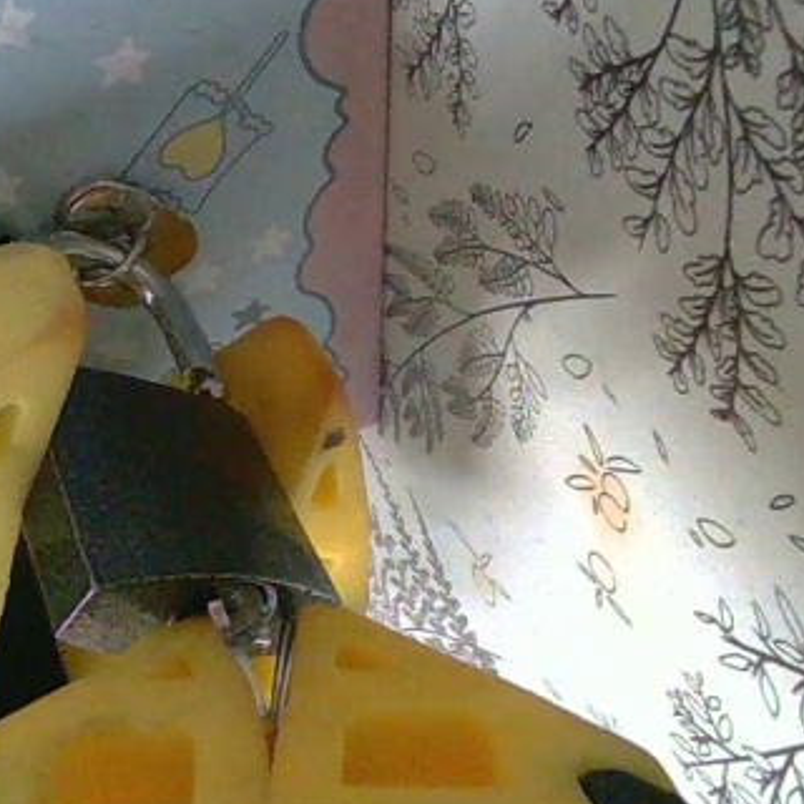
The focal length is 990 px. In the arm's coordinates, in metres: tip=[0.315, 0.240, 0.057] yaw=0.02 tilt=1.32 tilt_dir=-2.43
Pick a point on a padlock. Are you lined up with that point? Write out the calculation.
Padlock: at (159, 518)
Going straight down, the gripper lands at: (271, 667)
Gap right in the image ≈ -0.015 m
Gap up in the image ≈ 0.009 m
Image right, in the arm's axes = (cos(yaw), sin(yaw)) = (cos(0.02), sin(0.02)) = (1.000, 0.020)
Image up, in the arm's axes = (-sin(yaw), cos(yaw)) = (-0.020, 1.000)
Move = gap right * image right + gap up * image up = -0.015 * (1.000, 0.020) + 0.009 * (-0.020, 1.000) = (-0.015, 0.009) m
New position = tip + move = (0.315, 0.240) + (-0.015, 0.009) = (0.300, 0.249) m
Length of the move = sqrt((-0.015)^2 + 0.009^2) = 0.017 m
Lined up (within 0.02 m)? 0.017 < 0.02, so yes
